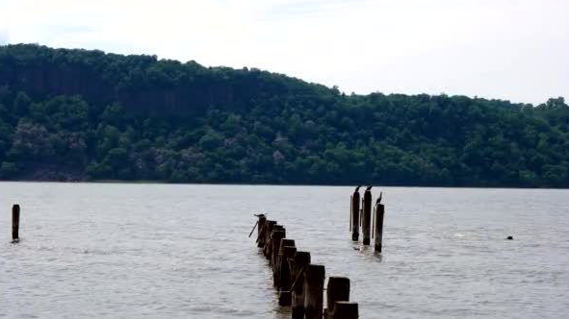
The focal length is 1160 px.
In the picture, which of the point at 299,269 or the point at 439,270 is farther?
the point at 439,270

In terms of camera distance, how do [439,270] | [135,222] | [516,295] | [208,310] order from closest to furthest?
[208,310], [516,295], [439,270], [135,222]

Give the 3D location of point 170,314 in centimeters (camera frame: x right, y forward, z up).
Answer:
(-290, 2971, -397)

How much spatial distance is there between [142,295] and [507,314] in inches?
404

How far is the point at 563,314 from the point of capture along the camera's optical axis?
105 ft

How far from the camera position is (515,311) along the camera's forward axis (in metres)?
32.4

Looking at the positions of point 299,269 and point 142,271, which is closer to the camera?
point 299,269

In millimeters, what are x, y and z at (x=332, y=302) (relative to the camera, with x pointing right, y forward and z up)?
(783, 18922, -2327)

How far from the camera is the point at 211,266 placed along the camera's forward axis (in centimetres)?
4301

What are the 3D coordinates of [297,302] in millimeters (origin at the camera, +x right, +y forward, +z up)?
(277, 23892, -2938)

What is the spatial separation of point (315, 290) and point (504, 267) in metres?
25.3

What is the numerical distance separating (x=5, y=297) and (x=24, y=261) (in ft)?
37.2

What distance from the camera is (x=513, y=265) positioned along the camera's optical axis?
4713 centimetres

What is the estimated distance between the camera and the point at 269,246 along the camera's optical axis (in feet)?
137

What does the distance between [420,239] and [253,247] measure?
13.6 m

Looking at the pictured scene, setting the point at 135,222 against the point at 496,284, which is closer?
the point at 496,284

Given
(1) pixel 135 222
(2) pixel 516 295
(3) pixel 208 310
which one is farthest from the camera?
(1) pixel 135 222

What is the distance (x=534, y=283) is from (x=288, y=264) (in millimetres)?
14654

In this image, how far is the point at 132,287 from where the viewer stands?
115ft

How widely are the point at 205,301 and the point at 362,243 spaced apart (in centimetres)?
2296

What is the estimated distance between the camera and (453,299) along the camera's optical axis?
34364 millimetres

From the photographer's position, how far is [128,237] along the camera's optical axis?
59.7 meters

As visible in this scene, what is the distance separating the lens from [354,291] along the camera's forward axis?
3581 cm
